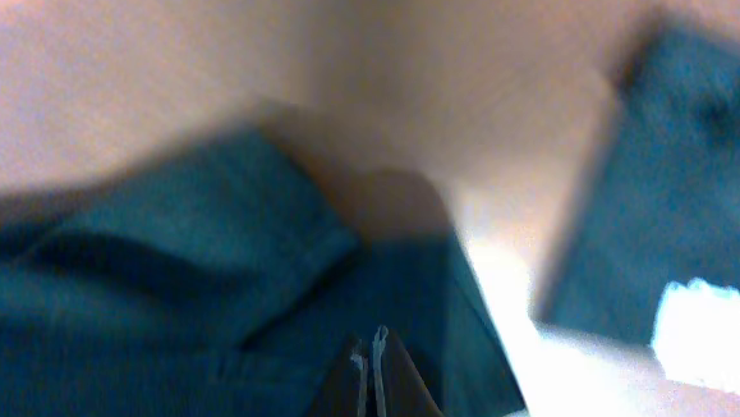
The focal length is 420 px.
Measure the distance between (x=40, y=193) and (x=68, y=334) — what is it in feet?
0.203

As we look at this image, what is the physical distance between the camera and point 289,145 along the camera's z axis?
0.166 m

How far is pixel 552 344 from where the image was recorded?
17.1cm

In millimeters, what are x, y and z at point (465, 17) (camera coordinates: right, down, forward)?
(36, -71, 154)

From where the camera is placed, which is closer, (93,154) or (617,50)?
(617,50)

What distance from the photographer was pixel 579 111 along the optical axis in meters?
0.156

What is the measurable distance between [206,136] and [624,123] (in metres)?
0.161

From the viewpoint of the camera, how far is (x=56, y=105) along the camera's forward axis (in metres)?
0.170

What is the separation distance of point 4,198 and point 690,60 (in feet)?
0.900

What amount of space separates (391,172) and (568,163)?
0.222ft

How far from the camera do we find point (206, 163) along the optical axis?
6.50 inches

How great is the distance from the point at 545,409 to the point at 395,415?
0.144 metres

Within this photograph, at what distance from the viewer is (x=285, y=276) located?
0.162m

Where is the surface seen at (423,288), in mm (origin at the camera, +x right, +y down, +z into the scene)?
(21, 32, 166)

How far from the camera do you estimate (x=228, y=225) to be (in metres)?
0.161

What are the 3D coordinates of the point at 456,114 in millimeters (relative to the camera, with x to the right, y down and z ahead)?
(33, -36, 159)

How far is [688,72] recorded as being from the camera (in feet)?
0.460

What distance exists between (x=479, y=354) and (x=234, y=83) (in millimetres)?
147

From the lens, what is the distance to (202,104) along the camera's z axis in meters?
0.166
